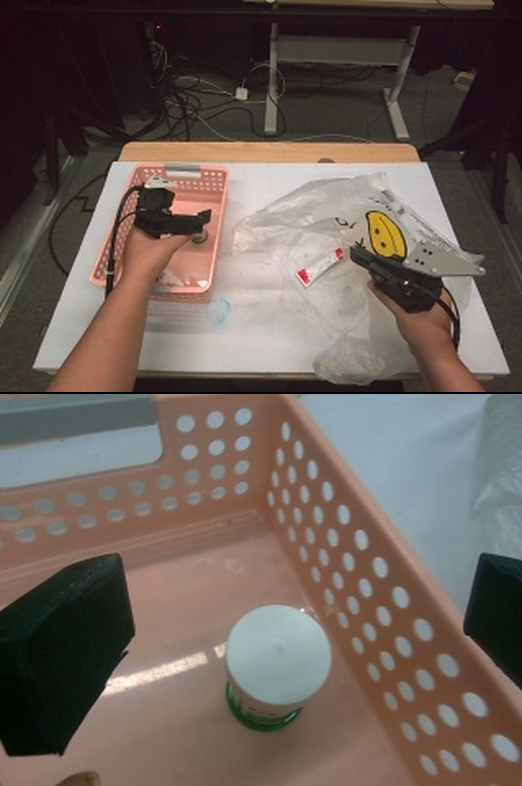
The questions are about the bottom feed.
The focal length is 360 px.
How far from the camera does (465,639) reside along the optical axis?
0.11 m

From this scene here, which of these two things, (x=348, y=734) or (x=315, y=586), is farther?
(x=315, y=586)

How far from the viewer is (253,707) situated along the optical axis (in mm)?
135

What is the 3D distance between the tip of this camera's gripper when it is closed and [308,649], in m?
0.04

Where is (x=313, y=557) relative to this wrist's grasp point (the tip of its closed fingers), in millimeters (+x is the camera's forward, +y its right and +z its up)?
(84, 18, 13)

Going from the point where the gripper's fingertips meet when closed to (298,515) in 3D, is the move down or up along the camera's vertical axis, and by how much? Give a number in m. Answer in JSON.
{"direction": "up", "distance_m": 0.036}

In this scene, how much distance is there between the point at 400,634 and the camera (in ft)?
0.47

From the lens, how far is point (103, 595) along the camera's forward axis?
0.08 metres

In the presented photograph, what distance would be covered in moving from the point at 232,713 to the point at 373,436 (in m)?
0.26

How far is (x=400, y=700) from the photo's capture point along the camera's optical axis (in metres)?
0.15

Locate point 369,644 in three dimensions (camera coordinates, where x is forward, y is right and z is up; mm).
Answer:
(165, 51, -26)

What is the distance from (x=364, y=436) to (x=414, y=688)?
23.3 centimetres

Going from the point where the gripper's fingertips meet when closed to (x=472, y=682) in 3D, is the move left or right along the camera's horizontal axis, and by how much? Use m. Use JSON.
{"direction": "right", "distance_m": 0.060}

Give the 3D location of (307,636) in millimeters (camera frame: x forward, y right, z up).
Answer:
(137, 18, -18)

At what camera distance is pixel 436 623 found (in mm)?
123

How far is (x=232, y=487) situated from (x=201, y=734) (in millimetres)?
140

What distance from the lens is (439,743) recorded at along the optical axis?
138mm

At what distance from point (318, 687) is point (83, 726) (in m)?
0.11

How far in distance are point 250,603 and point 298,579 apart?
34 mm

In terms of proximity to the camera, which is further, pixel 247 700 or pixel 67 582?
pixel 247 700

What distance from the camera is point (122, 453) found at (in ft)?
0.87

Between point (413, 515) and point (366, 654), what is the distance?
133 mm

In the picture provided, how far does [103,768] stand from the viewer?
0.16 meters

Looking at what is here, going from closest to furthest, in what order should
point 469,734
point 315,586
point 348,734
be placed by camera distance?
point 469,734
point 348,734
point 315,586

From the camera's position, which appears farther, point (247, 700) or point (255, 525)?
point (255, 525)

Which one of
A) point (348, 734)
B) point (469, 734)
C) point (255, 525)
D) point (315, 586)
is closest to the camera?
point (469, 734)

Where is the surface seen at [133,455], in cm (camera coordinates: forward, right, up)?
(26.7, -9.4, 10.0)
